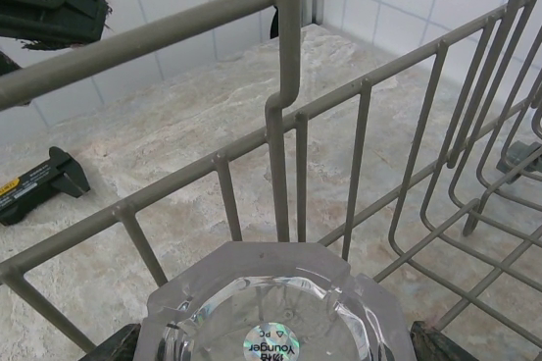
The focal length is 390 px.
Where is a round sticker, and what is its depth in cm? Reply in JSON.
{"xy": [270, 345], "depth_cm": 10.0}
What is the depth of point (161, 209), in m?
0.31
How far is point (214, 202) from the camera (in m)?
0.32
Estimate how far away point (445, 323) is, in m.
0.22
